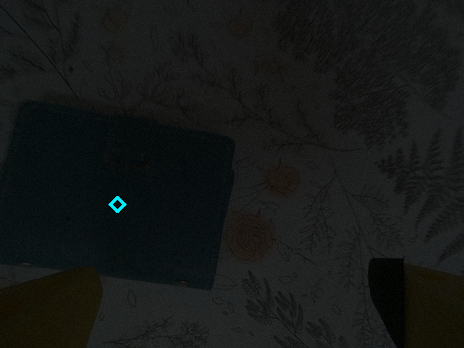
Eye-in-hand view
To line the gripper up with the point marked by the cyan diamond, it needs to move 2.3 inches left.
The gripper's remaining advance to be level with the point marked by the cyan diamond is 1.8 inches.
